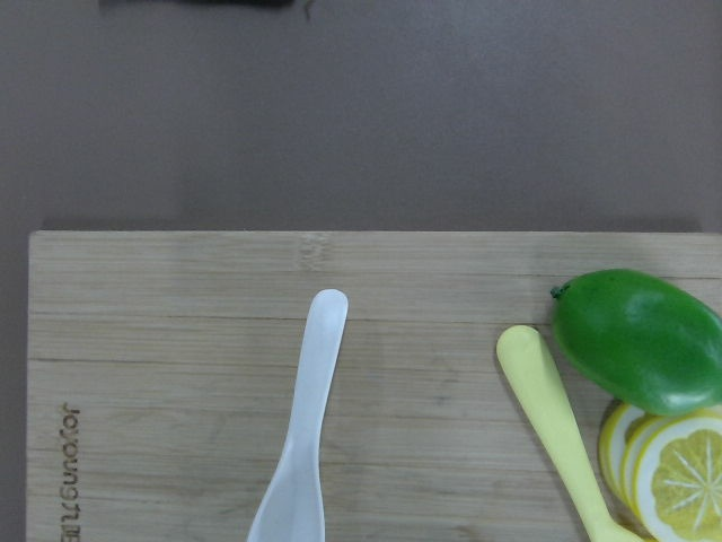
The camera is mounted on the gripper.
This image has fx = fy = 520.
<question>Not the pixel distance, the real one: how far is the point at (316, 332) from the point at (428, 351)? Report lengths in centimetres.</question>
<answer>Approximately 5.3 centimeters.</answer>
<question>Where along the depth axis is the point at (428, 351), counting from the camera? Report lengths in centimetres.</question>
<answer>Close to 24.2 centimeters.</answer>
<question>How far from the camera would you say the point at (316, 332) is? Report lengths in centimetres.</question>
<answer>The camera is 23.2 centimeters from the point at (316, 332).</answer>
<question>Could you estimate how far the point at (645, 60) is from the camera? Report lengths in centimetres.</question>
<answer>The camera is 25.1 centimeters from the point at (645, 60).</answer>
<question>How far back from the lens is the point at (73, 136)? Report lengths in centimetres.</question>
<answer>Looks like 27.1 centimeters.</answer>
<question>How far from the camera would you say the point at (290, 337) is? Report lengths in centimetres.</question>
<answer>About 24.8 centimeters from the camera.</answer>
<question>how far is the point at (495, 178) from the point at (290, 337) in real life
Report lengths in centimetres.</question>
<answer>Just about 12.6 centimeters.</answer>
